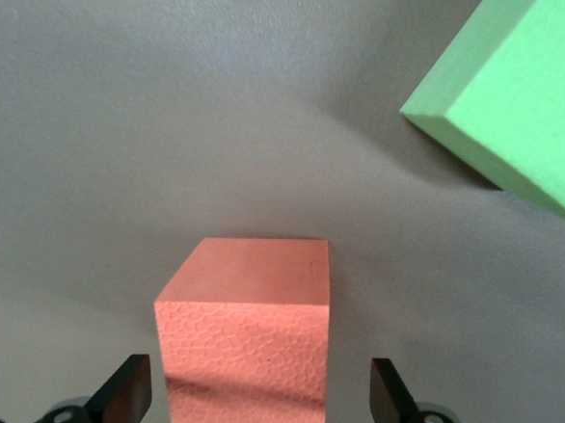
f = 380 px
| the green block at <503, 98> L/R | right |
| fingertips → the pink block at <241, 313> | 5.5 cm |
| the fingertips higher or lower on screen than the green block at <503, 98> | lower |
